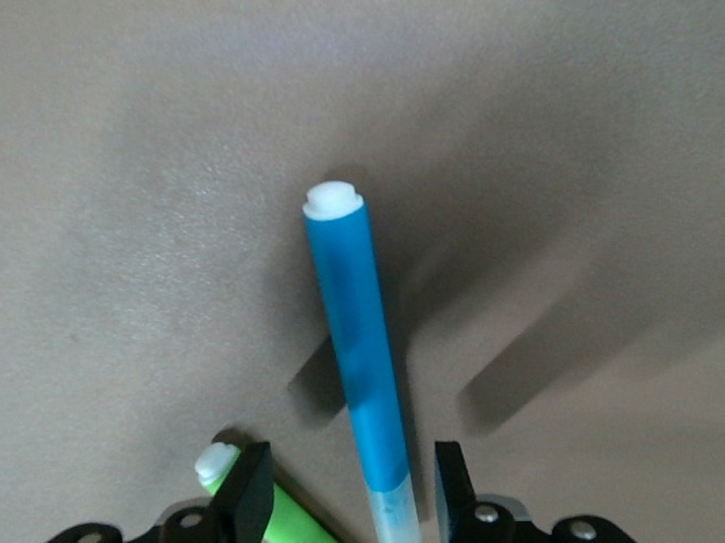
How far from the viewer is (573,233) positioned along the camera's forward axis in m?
0.135

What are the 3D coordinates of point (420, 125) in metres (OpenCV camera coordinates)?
(0.014, -0.035, 0.128)

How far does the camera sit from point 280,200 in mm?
140

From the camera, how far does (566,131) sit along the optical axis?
0.407 ft

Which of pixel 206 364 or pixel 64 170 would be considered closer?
pixel 64 170

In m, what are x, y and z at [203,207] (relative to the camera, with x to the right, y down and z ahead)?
(-0.043, -0.017, 0.144)

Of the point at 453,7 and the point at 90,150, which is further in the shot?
the point at 90,150

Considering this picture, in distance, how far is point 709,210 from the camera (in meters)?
0.128

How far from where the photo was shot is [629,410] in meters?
0.157

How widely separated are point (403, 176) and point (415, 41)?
0.032 meters

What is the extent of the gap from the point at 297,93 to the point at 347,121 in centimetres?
1.4

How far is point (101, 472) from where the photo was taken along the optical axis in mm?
196

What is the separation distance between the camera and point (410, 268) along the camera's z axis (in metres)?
0.144

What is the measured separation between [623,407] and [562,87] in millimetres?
98

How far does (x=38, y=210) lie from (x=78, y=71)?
0.042m

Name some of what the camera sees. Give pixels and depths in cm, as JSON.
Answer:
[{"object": "blue marker", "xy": [355, 354], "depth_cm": 13.8}]

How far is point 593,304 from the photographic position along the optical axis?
0.470 ft

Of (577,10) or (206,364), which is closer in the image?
(577,10)
